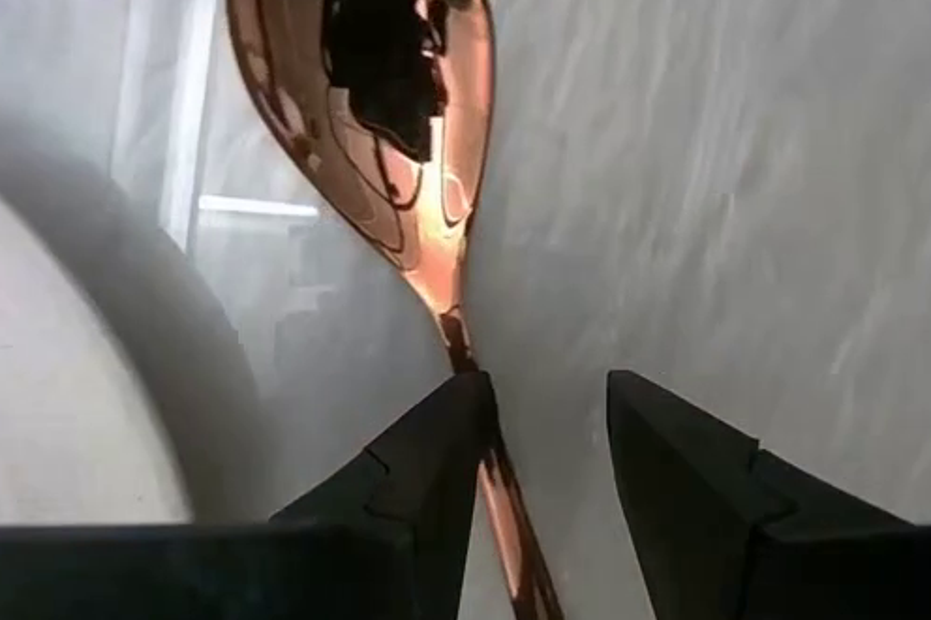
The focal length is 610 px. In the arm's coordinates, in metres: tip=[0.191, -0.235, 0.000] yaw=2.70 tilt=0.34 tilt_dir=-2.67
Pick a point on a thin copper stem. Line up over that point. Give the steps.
Thin copper stem: at (526, 573)
Going straight down, the gripper lands at: (539, 403)
Offset right in the image ≈ -0.003 m
Offset up in the image ≈ -0.030 m
Image right, in the arm's axes = (cos(yaw), sin(yaw)) = (cos(2.70), sin(2.70)) = (-0.904, 0.427)
Image up, in the arm's axes = (-sin(yaw), cos(yaw)) = (-0.427, -0.904)
Move = offset right · image right + offset up · image up = -0.003 · (-0.904, 0.427) + (-0.030) · (-0.427, -0.904) = (0.016, 0.026) m
New position = tip + move = (0.191, -0.235) + (0.016, 0.026) = (0.207, -0.209) m
Distance to move = √(0.016² + 0.026²) = 0.031 m
Lined up before moving (within 0.02 m)? 0.031 ≥ 0.02, so no
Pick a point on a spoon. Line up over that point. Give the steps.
Spoon: at (359, 27)
Going straight down, the gripper lands at: (539, 403)
Offset right in the image ≈ -0.031 m
Offset up in the image ≈ 0.061 m
Image right, in the arm's axes = (cos(yaw), sin(yaw)) = (cos(2.70), sin(2.70)) = (-0.904, 0.427)
Image up, in the arm's axes = (-sin(yaw), cos(yaw)) = (-0.427, -0.904)
Move = offset right · image right + offset up · image up = -0.031 · (-0.904, 0.427) + 0.061 · (-0.427, -0.904) = (0.002, -0.068) m
New position = tip + move = (0.191, -0.235) + (0.002, -0.068) = (0.193, -0.303) m
Distance to move = √(0.002² + (-0.068)²) = 0.068 m
Lined up before moving (within 0.02 m)? 0.068 ≥ 0.02, so no
